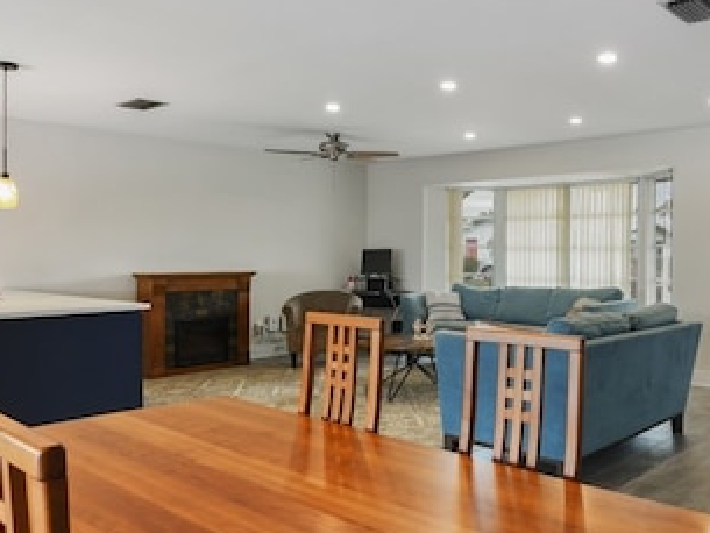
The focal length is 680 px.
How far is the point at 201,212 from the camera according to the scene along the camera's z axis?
25.7 ft

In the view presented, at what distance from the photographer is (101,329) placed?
4393mm

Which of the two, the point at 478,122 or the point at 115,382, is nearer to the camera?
the point at 115,382

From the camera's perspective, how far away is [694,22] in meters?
3.10

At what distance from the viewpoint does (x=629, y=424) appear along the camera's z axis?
3841 millimetres

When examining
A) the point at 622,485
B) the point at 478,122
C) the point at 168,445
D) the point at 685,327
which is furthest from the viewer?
the point at 478,122

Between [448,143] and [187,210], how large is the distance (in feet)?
9.38

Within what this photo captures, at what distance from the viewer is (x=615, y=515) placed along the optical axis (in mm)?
1291

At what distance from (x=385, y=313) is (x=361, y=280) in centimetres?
51

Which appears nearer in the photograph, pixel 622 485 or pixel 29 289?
pixel 622 485

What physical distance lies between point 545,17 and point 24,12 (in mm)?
2539

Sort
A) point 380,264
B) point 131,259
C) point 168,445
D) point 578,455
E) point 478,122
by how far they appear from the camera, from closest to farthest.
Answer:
1. point 578,455
2. point 168,445
3. point 478,122
4. point 131,259
5. point 380,264

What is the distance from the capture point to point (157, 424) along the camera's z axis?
2.19 meters

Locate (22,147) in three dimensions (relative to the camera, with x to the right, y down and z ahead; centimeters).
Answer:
(-284, -105, 672)

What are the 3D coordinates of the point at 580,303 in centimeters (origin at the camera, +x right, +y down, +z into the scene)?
(201, 33, 578)

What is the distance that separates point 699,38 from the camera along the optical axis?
3.35 meters

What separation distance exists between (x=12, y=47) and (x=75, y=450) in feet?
10.4

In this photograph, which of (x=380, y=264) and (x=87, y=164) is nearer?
(x=87, y=164)

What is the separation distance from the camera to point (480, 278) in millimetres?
8582

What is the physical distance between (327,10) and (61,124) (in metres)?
4.30

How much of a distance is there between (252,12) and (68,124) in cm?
398

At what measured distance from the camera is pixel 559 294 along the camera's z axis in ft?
22.2

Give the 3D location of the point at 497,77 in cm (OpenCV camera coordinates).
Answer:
(96, -127, 446)
